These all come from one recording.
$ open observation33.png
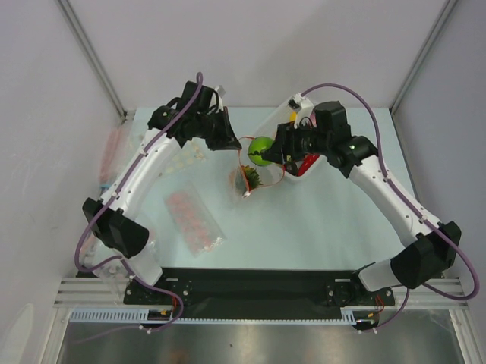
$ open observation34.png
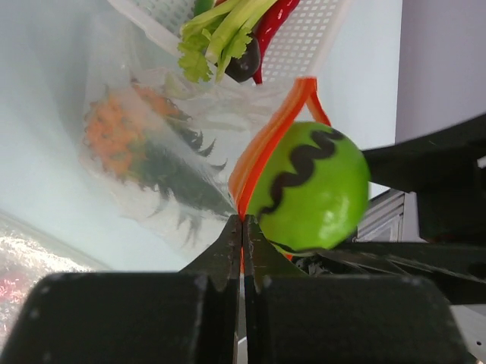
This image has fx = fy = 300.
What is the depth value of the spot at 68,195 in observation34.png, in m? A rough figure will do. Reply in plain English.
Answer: I'd say 0.35 m.
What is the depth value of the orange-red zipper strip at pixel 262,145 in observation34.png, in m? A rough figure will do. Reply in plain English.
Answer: I'd estimate 0.15 m.
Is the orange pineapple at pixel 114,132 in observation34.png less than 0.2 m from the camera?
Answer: Nope.
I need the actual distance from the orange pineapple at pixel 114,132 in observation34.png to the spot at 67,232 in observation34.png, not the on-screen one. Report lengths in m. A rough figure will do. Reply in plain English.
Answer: Best guess: 0.13 m.
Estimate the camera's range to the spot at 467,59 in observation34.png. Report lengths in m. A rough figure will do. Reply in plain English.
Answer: Maybe 0.59 m.
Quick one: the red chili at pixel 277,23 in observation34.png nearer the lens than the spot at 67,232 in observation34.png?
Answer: Nope.
